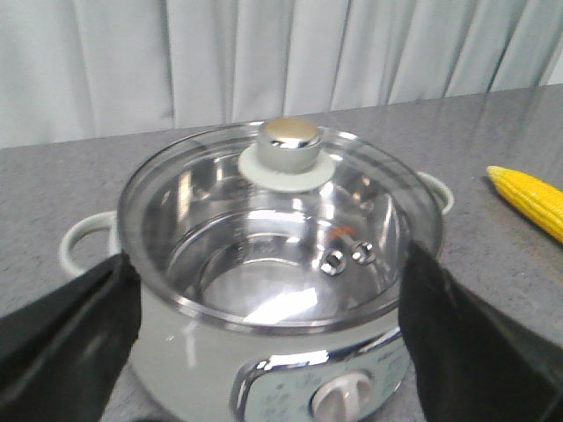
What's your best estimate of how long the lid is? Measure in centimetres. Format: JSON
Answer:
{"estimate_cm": 22.0}
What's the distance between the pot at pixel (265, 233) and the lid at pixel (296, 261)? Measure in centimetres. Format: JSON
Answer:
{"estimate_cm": 4.2}
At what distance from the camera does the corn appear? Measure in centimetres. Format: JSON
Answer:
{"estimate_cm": 52.4}
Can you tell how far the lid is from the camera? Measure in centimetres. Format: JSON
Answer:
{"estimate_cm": 39.5}
